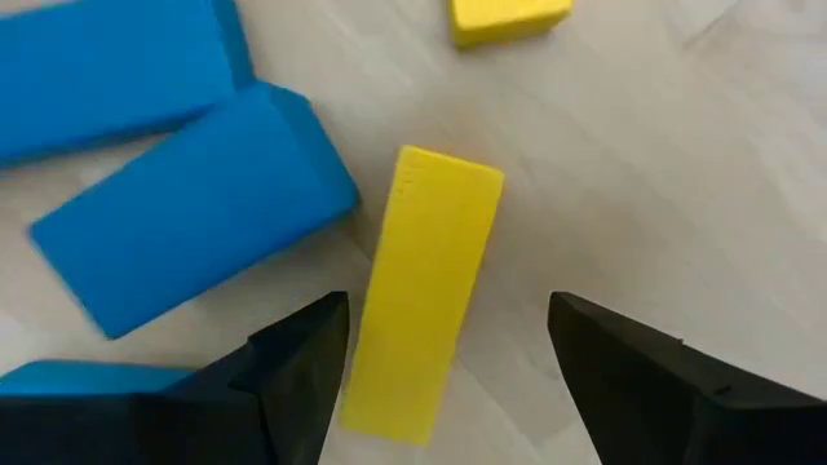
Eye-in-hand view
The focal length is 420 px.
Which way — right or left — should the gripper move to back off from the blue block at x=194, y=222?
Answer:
right
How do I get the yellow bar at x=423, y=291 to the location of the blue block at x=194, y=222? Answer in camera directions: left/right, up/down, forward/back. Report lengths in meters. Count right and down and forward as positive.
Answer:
(-0.05, -0.02, -0.01)
